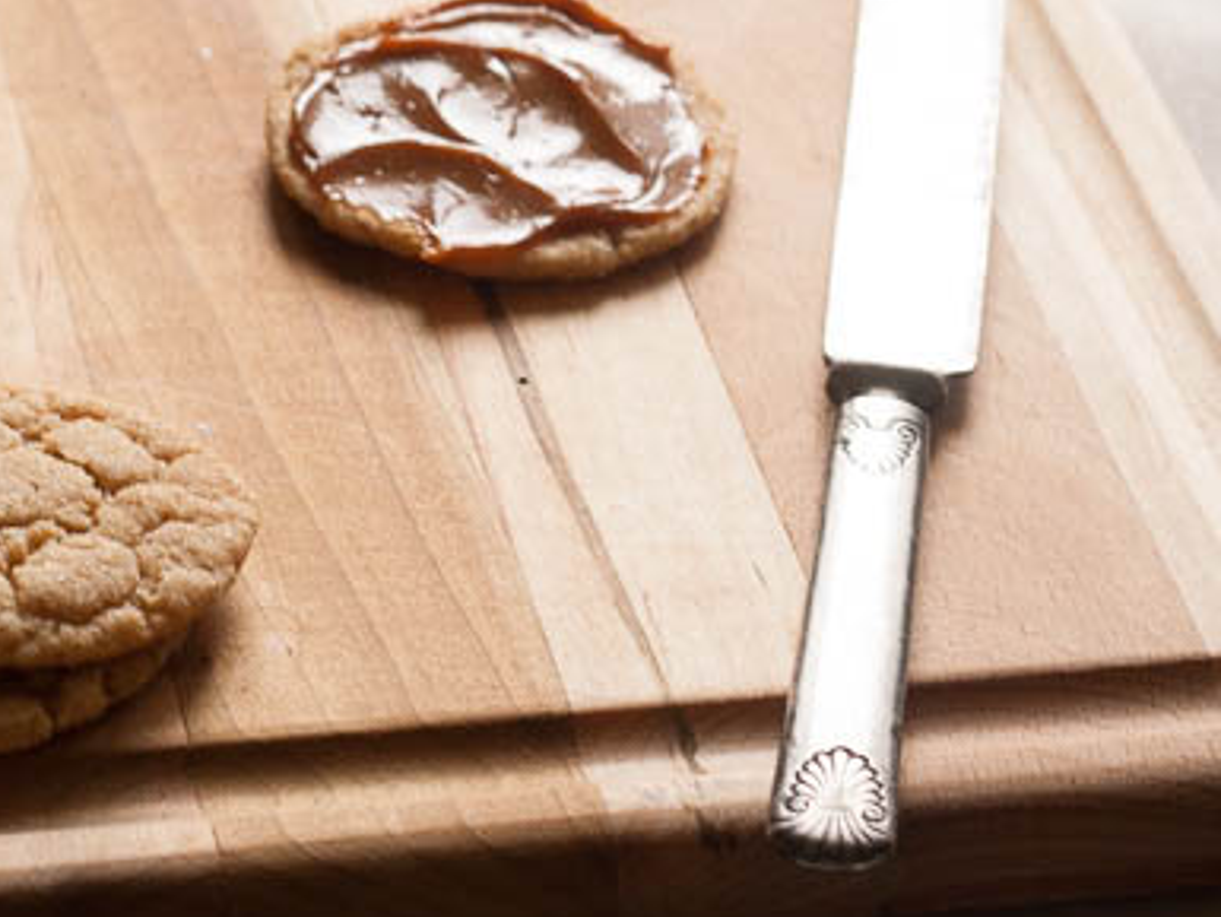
How far is the cookie with caramel spread at (502, 138) from me, looking through this camera? Answer in mm. Number only.
682
Say which is nearer to the lens: pixel (163, 141) or pixel (769, 823).
pixel (769, 823)
Is the white knife handle in excess of 300 millimetres from the lens?
Yes.
Find the real distance, not the image one, between the cookie with caramel spread at (502, 138) and the white knife handle at (857, 642). Answer in mm. Number only.
107
